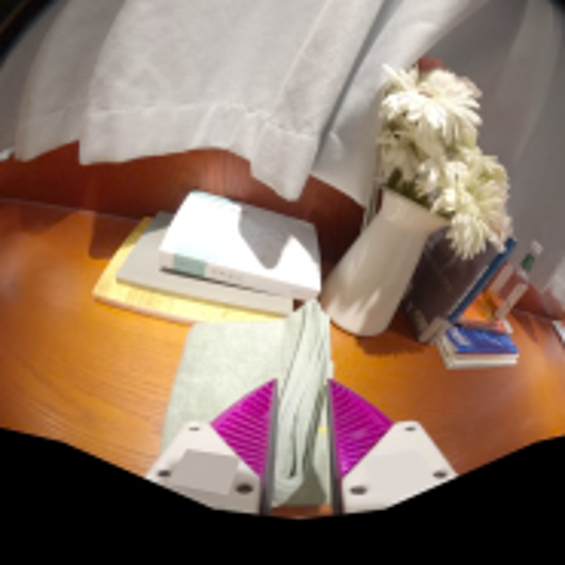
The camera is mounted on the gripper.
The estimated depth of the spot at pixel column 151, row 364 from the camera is 10.7 inches.
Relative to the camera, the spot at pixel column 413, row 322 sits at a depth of 17.6 inches.
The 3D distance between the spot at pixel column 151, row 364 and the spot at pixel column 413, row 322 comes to 17.0 inches.
